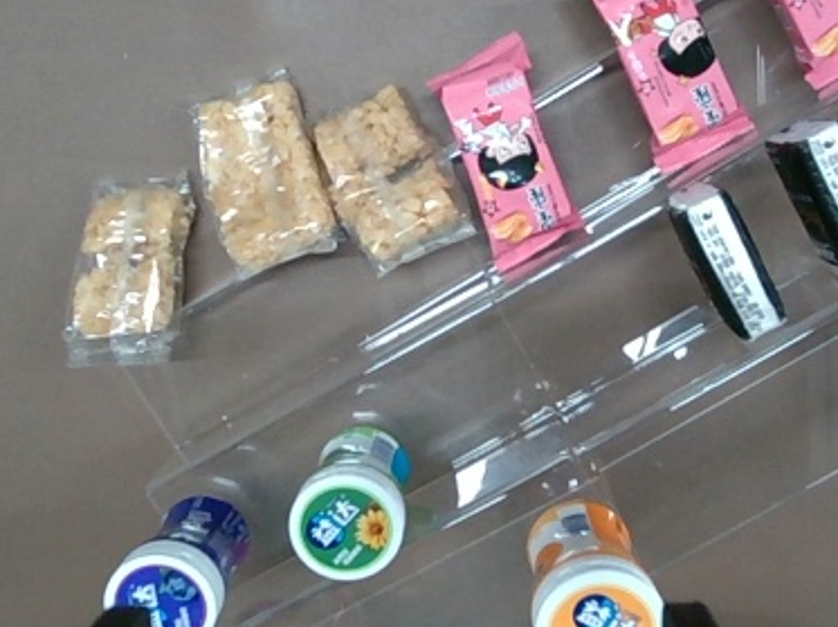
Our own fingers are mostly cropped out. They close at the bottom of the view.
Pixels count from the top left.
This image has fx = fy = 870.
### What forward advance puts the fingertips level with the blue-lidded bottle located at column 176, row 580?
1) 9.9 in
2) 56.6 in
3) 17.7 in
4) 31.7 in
1) 9.9 in

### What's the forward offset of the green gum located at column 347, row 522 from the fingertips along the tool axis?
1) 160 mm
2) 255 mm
2) 255 mm

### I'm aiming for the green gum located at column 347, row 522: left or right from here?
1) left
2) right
1) left

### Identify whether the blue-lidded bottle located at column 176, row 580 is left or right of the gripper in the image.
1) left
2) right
1) left

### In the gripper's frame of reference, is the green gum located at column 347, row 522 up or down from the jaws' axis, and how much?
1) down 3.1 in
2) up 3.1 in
1) down 3.1 in

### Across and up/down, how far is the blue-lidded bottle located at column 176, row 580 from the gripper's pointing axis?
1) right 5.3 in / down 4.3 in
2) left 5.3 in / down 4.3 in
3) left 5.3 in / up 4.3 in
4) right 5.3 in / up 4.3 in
2) left 5.3 in / down 4.3 in

